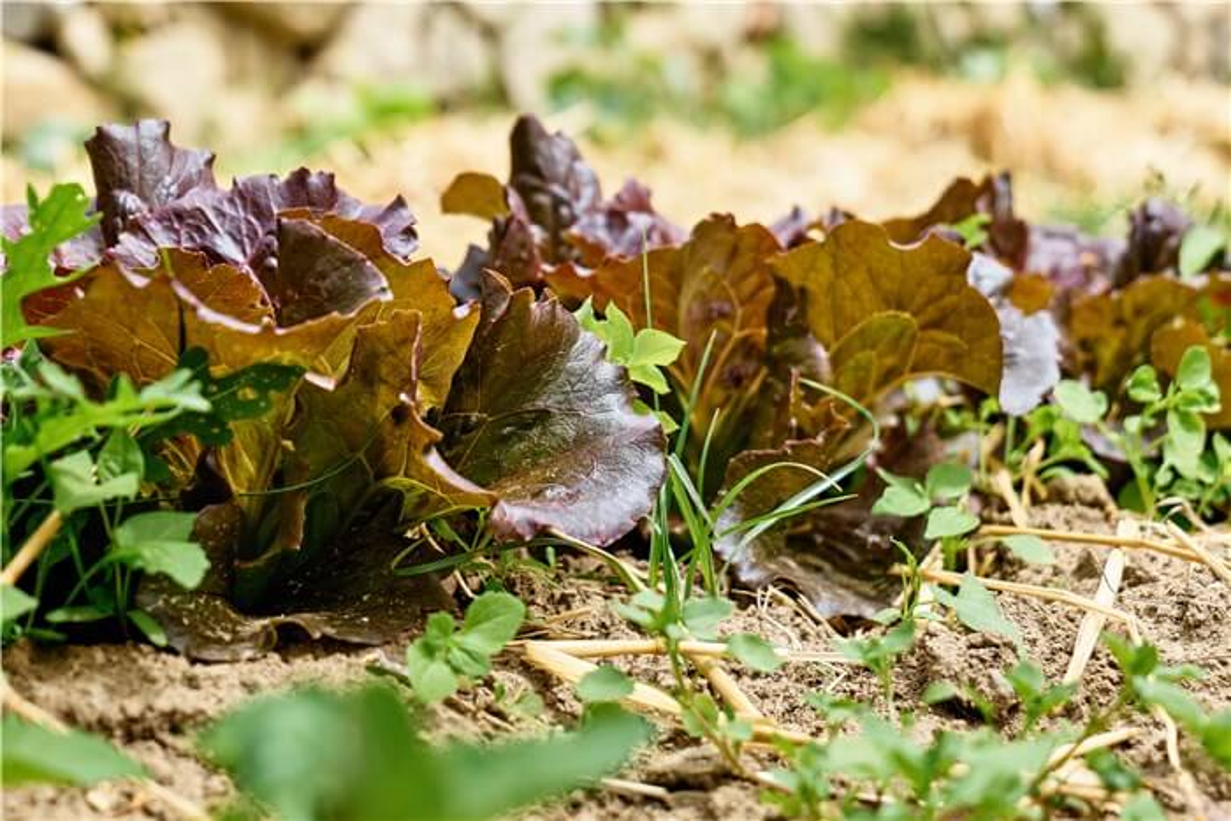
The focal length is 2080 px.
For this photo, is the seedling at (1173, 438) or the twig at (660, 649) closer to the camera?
The twig
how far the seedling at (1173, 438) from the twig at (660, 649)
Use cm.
34.1 centimetres
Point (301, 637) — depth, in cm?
91.3 centimetres
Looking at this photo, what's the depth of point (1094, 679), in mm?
963 millimetres
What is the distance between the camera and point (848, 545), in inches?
42.9 inches
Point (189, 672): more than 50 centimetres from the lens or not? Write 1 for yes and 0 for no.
1
